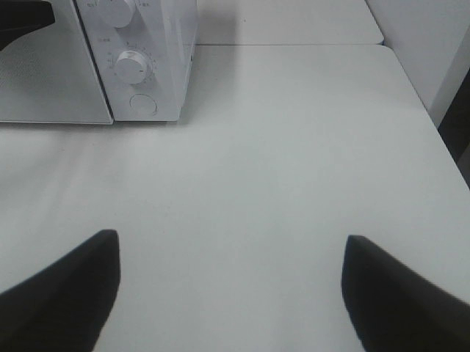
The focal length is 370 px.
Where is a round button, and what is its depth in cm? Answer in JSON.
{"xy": [116, 12], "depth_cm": 39.4}
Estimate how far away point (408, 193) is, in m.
0.440
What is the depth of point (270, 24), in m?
0.745
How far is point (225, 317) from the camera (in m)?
0.340
